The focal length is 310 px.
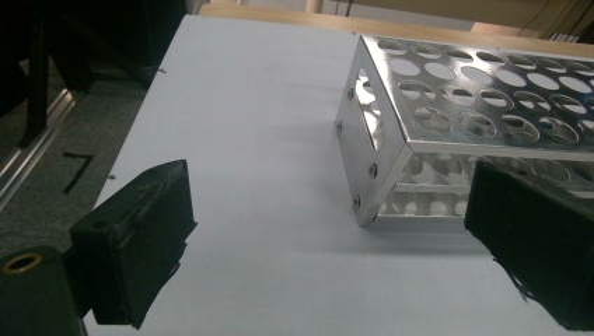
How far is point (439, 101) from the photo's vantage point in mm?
156

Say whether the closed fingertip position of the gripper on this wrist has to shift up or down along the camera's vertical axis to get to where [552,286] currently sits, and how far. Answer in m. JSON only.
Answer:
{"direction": "down", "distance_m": 0.026}

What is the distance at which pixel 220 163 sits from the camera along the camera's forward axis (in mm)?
206

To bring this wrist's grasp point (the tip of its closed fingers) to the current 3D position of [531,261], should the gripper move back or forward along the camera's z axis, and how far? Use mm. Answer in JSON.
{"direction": "back", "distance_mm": 36}

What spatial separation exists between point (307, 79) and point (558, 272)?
0.832 feet

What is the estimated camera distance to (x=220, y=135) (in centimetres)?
22.5

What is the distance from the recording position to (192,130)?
0.224 meters

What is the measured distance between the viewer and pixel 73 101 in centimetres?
122.5

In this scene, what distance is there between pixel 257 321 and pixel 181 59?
24.6 cm

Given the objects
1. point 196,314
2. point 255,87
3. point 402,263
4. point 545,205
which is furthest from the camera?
point 255,87

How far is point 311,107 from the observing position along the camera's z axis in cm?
26.3

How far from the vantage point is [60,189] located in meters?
0.941

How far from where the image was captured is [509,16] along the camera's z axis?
4.609ft

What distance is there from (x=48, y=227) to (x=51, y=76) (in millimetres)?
788

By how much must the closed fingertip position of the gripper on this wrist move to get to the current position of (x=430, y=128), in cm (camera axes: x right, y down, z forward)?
(5.3, -2.1, 3.0)

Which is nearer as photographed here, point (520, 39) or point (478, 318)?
point (478, 318)

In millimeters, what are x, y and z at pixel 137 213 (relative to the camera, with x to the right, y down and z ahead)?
(-34, 10, 65)

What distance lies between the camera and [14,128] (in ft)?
3.493

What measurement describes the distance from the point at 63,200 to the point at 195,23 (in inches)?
34.11

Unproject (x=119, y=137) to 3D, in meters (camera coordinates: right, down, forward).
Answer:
(-0.657, -0.112, 1.123)

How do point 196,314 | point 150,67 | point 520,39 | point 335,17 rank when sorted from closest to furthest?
point 196,314
point 335,17
point 520,39
point 150,67

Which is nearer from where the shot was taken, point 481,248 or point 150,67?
point 481,248

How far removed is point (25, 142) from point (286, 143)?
1.224 m

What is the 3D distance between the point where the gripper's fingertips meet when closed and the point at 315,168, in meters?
0.103

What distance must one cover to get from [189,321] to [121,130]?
1.204 meters

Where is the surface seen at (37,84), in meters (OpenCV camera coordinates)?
(-0.878, -0.282, 1.020)

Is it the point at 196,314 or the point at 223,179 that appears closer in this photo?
the point at 196,314
